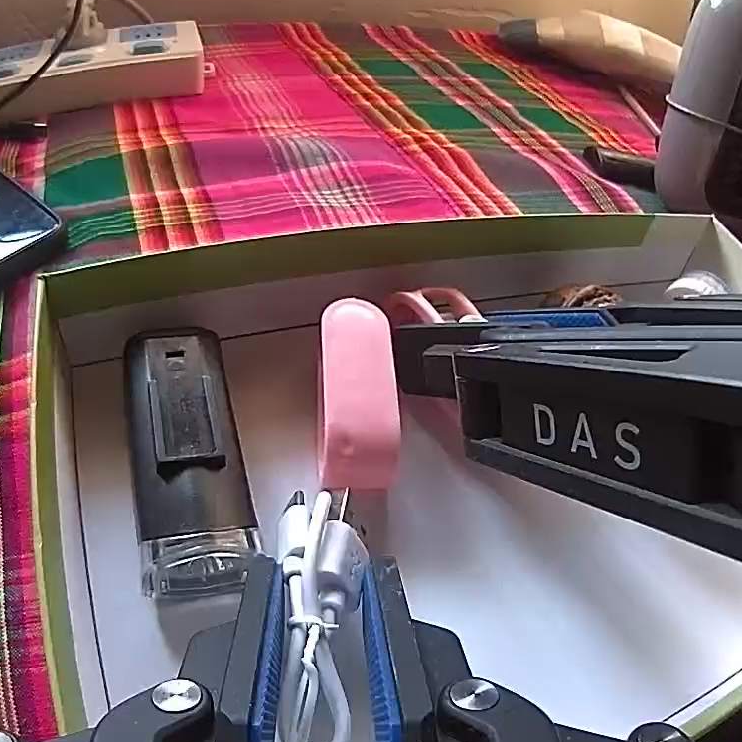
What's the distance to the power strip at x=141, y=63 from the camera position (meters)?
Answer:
0.27m
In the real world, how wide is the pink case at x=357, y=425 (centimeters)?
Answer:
2cm
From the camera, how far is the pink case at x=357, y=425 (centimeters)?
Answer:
14cm
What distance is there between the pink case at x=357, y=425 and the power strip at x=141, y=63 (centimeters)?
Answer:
25cm
